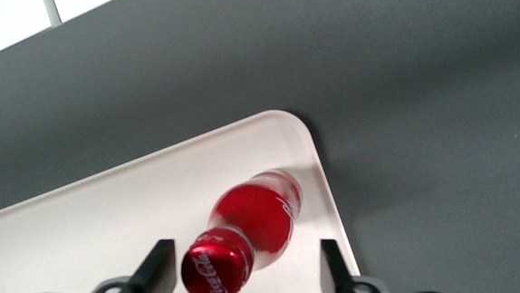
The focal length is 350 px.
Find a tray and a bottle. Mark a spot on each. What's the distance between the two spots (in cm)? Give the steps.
Tray: pixel (84, 233), depth ≈ 33.9 cm
Bottle: pixel (239, 246), depth ≈ 14.2 cm
Difference in the image plane ≈ 17.4 cm
Depth difference = 33.9 - 14.2 = 19.7 cm
Total distance = sqrt(difference in the image plane^2 + depth difference^2) = sqrt(17.4^2 + 19.7^2) = 26.3 cm
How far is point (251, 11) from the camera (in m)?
0.320
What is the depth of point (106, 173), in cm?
33.6
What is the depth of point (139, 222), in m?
0.331
